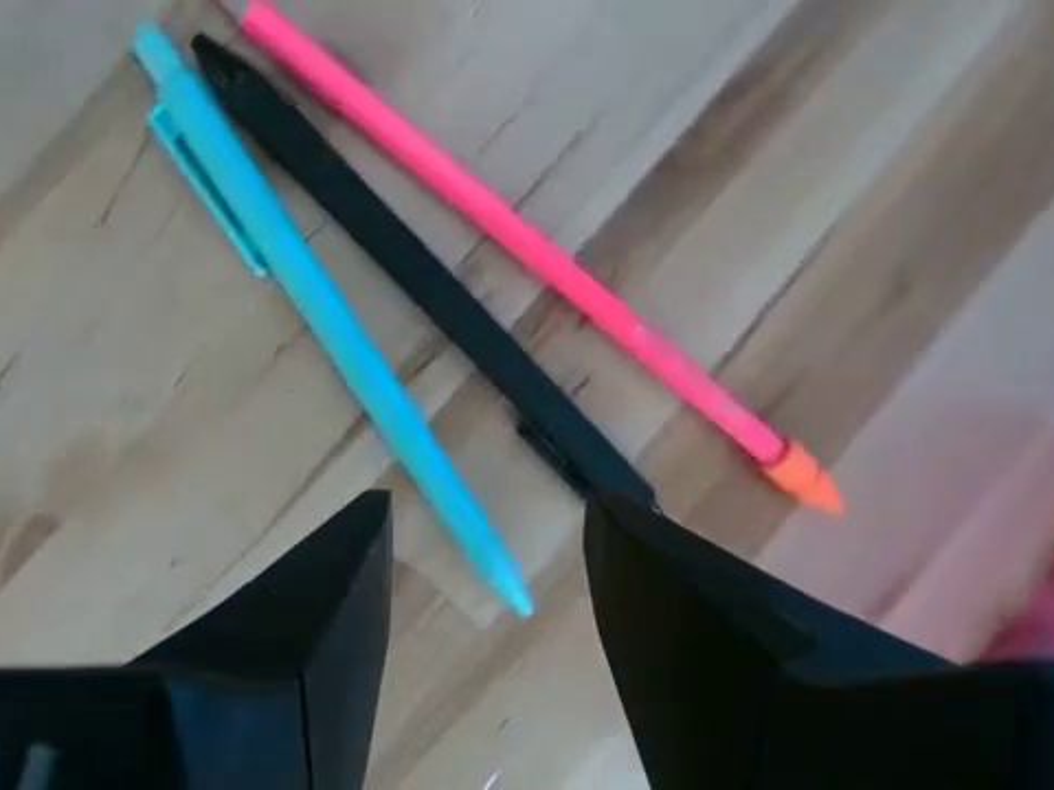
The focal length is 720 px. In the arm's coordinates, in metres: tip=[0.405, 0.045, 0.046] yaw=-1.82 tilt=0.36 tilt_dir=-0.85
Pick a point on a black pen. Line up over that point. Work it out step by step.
Black pen: at (561, 435)
Going straight down, the gripper lands at: (432, 467)
Offset right in the image ≈ 0.030 m
Offset up in the image ≈ 0.007 m
Image right, in the arm's axes = (cos(yaw), sin(yaw)) = (cos(-1.82), sin(-1.82)) = (-0.247, -0.969)
Image up, in the arm's axes = (-sin(yaw), cos(yaw)) = (0.969, -0.247)
Move = offset right × image right + offset up × image up = 0.030 × (-0.247, -0.969) + 0.007 × (0.969, -0.247) = (-0.001, -0.031) m
New position = tip + move = (0.405, 0.045) + (-0.001, -0.031) = (0.404, 0.014) m
Distance to move = √((-0.001)² + (-0.031)²) = 0.031 m
Lined up before moving (within 0.02 m)? 0.031 ≥ 0.02, so no
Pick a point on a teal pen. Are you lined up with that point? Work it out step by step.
Teal pen: at (189, 123)
Going straight down, the gripper lands at: (432, 467)
Offset right in the image ≈ -0.050 m
Offset up in the image ≈ 0.071 m
Image right, in the arm's axes = (cos(yaw), sin(yaw)) = (cos(-1.82), sin(-1.82)) = (-0.247, -0.969)
Image up, in the arm's axes = (-sin(yaw), cos(yaw)) = (0.969, -0.247)
Move = offset right × image right + offset up × image up = -0.050 × (-0.247, -0.969) + 0.071 × (0.969, -0.247) = (0.081, 0.031) m
New position = tip + move = (0.405, 0.045) + (0.081, 0.031) = (0.486, 0.076) m
Distance to move = √(0.081² + 0.031²) = 0.087 m
Lined up (within 0.02 m)? 0.087 ≥ 0.02, so no
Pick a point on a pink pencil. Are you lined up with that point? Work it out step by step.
Pink pencil: at (791, 464)
Going straight down, the gripper lands at: (432, 467)
Offset right in the image ≈ 0.090 m
Offset up in the image ≈ -0.001 m
Image right, in the arm's axes = (cos(yaw), sin(yaw)) = (cos(-1.82), sin(-1.82)) = (-0.247, -0.969)
Image up, in the arm's axes = (-sin(yaw), cos(yaw)) = (0.969, -0.247)
Move = offset right × image right + offset up × image up = 0.090 × (-0.247, -0.969) + (-0.001) × (0.969, -0.247) = (-0.023, -0.087) m
New position = tip + move = (0.405, 0.045) + (-0.023, -0.087) = (0.382, -0.042) m
Distance to move = √((-0.023)² + (-0.087)²) = 0.090 m
Lined up (within 0.02 m)? 0.090 ≥ 0.02, so no
